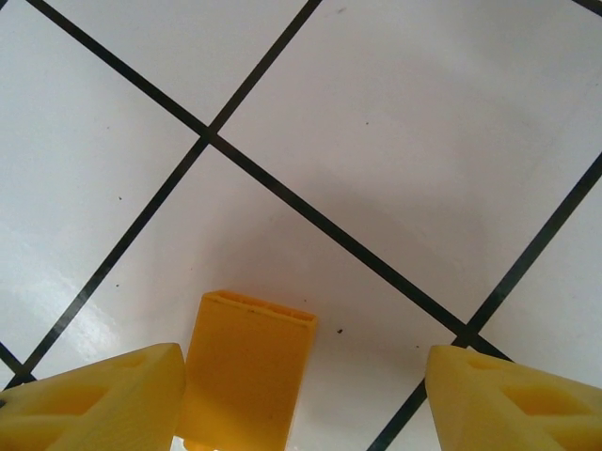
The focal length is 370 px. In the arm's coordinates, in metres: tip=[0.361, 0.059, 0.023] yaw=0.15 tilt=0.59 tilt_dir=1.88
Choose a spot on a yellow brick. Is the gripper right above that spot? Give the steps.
Yellow brick: at (246, 371)
Going straight down, the gripper lands at: (305, 361)
Gap right in the picture ≈ -0.016 m
Gap up in the picture ≈ -0.003 m
Picture right, in the arm's axes = (cos(yaw), sin(yaw)) = (cos(0.15), sin(0.15)) = (0.989, 0.149)
Picture up, in the arm's axes = (-sin(yaw), cos(yaw)) = (-0.149, 0.989)
Move = gap right × picture right + gap up × picture up = -0.016 × (0.989, 0.149) + (-0.003) × (-0.149, 0.989) = (-0.015, -0.005) m
New position = tip + move = (0.361, 0.059) + (-0.015, -0.005) = (0.346, 0.054) m
Length of the move = √((-0.015)² + (-0.005)²) = 0.016 m
Lined up (within 0.02 m)? 0.016 < 0.02, so yes
